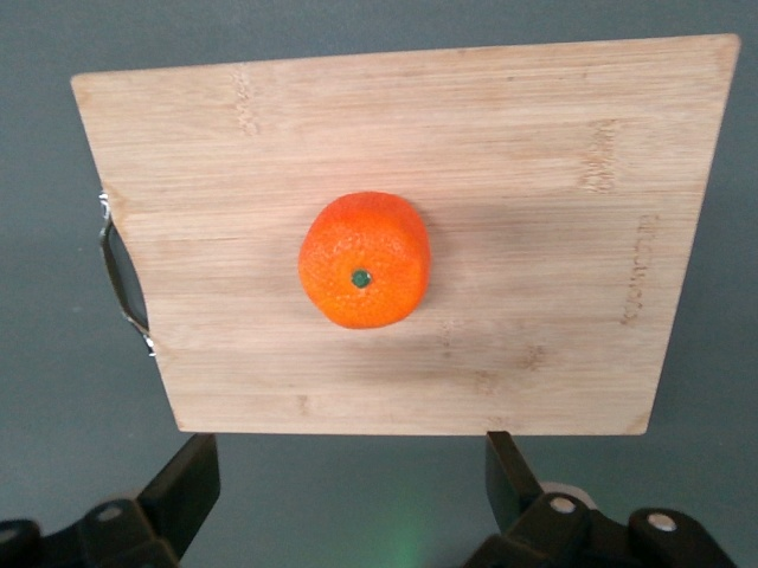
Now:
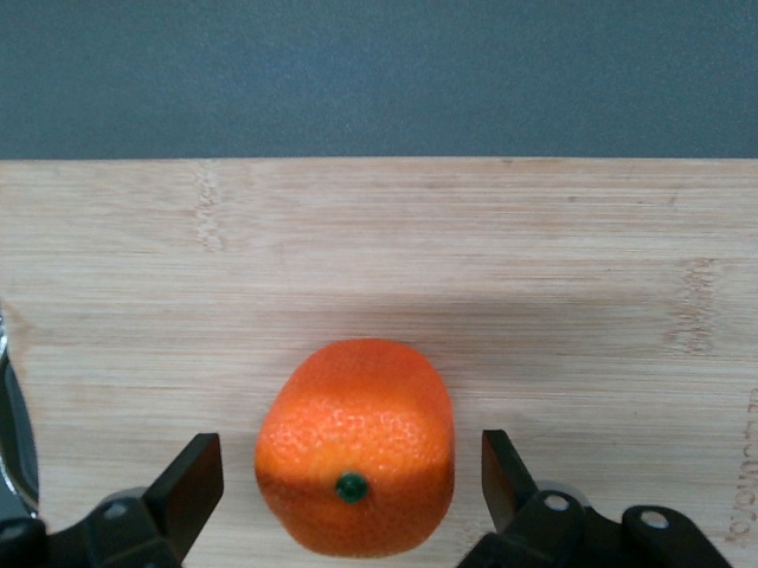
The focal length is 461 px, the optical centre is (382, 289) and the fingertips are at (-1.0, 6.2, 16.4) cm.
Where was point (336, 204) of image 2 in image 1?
[338, 93]
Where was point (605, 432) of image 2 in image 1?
[538, 252]
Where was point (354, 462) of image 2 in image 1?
[360, 261]
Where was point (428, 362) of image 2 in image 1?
[410, 207]
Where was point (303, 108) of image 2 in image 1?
[307, 15]
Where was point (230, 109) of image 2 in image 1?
[250, 19]
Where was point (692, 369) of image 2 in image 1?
[599, 203]
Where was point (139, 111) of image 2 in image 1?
[181, 26]
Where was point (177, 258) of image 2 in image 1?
[225, 142]
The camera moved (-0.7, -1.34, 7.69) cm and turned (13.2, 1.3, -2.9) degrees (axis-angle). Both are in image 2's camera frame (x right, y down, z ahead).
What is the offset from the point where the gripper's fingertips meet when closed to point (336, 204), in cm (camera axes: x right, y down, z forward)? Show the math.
Same point in image 1: (338, 93)
Lens distortion: small
Without the rotation = (338, 93) rotated by (-13.2, -1.3, 2.9) degrees = (337, 207)
Parallax in y = 207 - 204 = 3 px, too small to triangulate
Depth ~ 17.0 cm
Right of the camera = (x - centre x) * depth / focal length = (336 - 382) * 17.0 / 461 = -1.7 cm
Down from the camera = (y - centre y) * depth / focal length = (204 - 289) * 17.0 / 461 = -3.1 cm
From the fingertips = (right, down, depth) - fingertips = (-1.7, -3.1, 17.0) - (-1.0, 6.2, 16.4) = (-0.7, -9.3, 0.6) cm
If I closed now, would that point be between the fingertips? no
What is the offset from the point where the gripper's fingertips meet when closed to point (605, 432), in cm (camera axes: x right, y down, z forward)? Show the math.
Same point in image 1: (538, 252)
Lens distortion: small
Without the rotation = (538, 252) rotated by (-13.2, -1.3, 2.9) degrees = (527, 366)
Parallax in x = 527 - 605 = -78 px
Pixels from centre = 527 - 382 = 145 px
Depth = (focal length * move right - pixels from centre * move ahead) / parallax = (461 * (-0.7) - 145 * 7.69) / (-78) = (-322.7 - 1115.05) / (-78) = -1437.75 / (-78) = 18.4 cm
Right of the camera ~ 9.1 cm
Down from the camera ~ 5.8 cm
From the fingertips = (right, down, depth) - fingertips = (9.1, 5.8, 18.4) - (-1.0, 6.2, 16.4) = (10.1, -0.4, 2.0) cm
If I closed now, would that point be between the fingertips? no
